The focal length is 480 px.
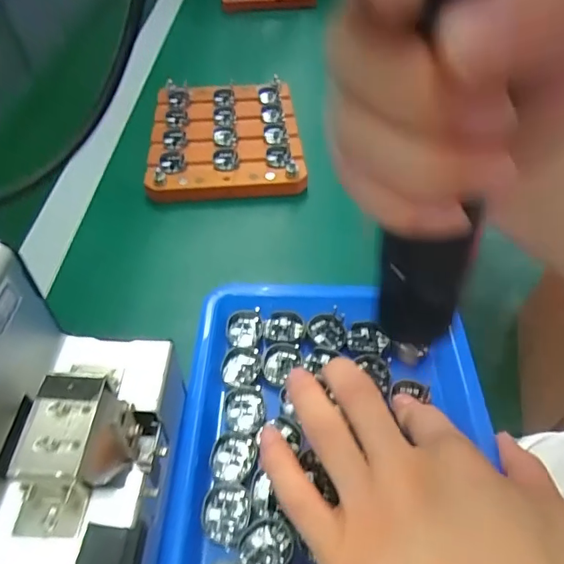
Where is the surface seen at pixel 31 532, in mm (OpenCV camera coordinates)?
(-95, 95, 181)

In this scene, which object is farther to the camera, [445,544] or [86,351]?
[86,351]

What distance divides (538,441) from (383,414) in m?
0.270

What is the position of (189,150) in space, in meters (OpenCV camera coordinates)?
(-0.090, -0.128, 0.464)

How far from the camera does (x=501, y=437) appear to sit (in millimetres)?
260

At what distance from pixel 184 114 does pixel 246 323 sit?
0.918 ft

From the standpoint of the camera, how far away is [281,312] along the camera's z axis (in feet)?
1.097

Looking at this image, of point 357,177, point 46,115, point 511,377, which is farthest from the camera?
point 511,377

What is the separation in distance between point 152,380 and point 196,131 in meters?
0.333

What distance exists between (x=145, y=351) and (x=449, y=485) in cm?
15.1

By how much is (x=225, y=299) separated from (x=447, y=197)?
0.698ft

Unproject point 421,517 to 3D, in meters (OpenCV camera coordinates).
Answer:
(0.055, 0.093, 0.188)

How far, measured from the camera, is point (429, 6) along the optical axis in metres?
0.110

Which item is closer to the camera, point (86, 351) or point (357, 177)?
point (357, 177)

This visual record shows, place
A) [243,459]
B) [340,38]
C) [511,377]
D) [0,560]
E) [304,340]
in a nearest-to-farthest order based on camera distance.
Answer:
[340,38]
[0,560]
[243,459]
[304,340]
[511,377]

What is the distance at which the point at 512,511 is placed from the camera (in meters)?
0.190

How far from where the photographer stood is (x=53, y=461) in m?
0.179

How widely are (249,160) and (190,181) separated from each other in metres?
0.063

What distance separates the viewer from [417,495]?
19.3 cm

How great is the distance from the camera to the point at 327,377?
0.823ft

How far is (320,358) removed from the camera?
1.035ft

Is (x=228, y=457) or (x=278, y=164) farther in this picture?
(x=278, y=164)

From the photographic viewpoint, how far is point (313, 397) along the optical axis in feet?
0.772
